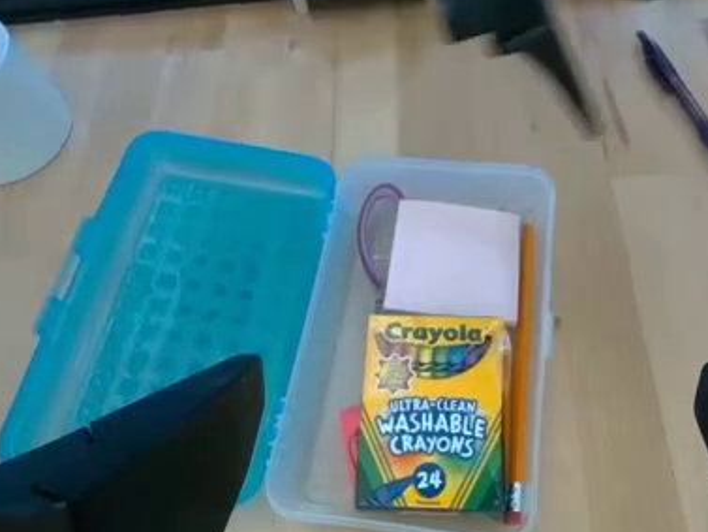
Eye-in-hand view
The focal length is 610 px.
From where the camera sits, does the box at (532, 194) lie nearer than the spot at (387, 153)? Yes
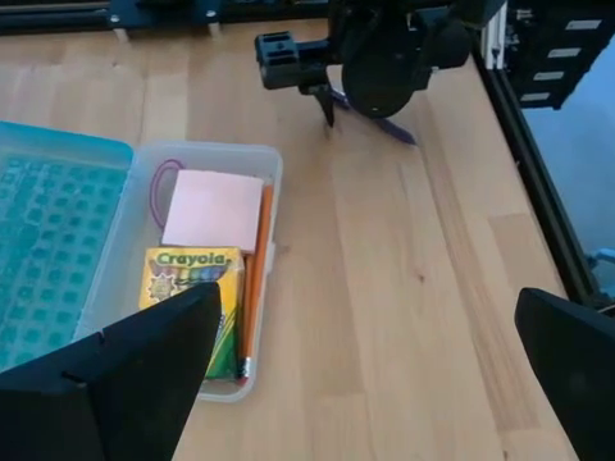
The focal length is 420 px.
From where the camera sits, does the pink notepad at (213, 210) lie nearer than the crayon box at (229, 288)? No
